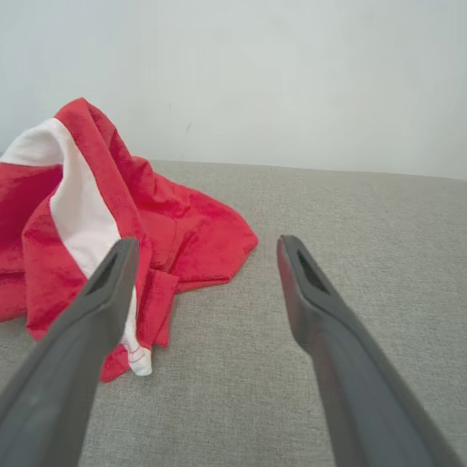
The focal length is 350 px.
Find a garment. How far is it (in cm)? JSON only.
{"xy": [74, 194], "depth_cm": 22.1}
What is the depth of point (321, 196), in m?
0.417
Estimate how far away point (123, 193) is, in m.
0.228
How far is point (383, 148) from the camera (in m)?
0.629
